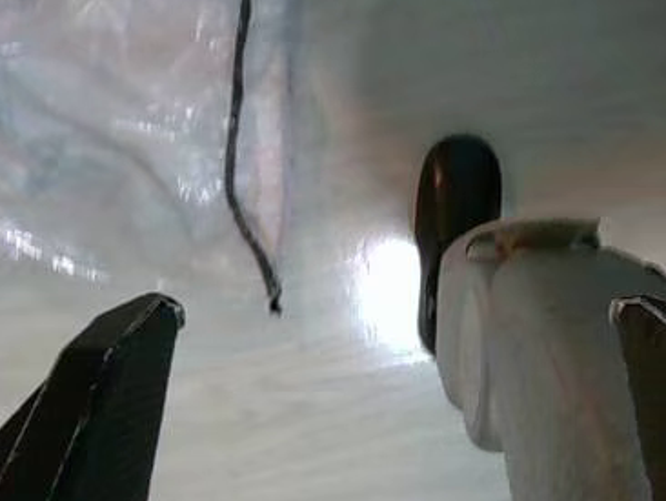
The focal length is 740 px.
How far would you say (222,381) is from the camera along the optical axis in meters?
0.64

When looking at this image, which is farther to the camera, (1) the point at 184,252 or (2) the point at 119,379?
(1) the point at 184,252

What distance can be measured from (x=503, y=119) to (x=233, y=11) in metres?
0.22

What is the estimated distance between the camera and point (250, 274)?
0.61 m

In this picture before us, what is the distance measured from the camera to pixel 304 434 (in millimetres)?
652

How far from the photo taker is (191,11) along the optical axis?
0.53 meters

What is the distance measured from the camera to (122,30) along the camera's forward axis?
531mm

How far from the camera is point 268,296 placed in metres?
0.62

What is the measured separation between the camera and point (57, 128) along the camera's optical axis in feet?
1.81

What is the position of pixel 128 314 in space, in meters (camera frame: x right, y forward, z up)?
(-0.027, 0.097, -0.008)

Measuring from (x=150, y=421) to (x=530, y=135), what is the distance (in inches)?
20.71

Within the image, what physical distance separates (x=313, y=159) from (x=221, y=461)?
0.937 feet

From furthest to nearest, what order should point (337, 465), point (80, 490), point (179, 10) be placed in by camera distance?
point (337, 465) > point (179, 10) > point (80, 490)

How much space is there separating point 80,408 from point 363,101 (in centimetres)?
50.9

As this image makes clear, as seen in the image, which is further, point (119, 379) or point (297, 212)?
point (297, 212)

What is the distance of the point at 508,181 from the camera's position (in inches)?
22.84

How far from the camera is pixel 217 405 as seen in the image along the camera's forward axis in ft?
2.12

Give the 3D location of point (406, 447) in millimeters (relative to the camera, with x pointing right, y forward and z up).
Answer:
(65, 648, -173)

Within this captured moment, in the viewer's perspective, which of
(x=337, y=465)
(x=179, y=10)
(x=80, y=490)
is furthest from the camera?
(x=337, y=465)

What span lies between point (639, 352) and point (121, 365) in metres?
0.07

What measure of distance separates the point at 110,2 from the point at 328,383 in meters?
0.35

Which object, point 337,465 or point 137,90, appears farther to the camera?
point 337,465

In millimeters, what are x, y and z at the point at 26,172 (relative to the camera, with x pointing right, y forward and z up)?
(-231, 564, 59)
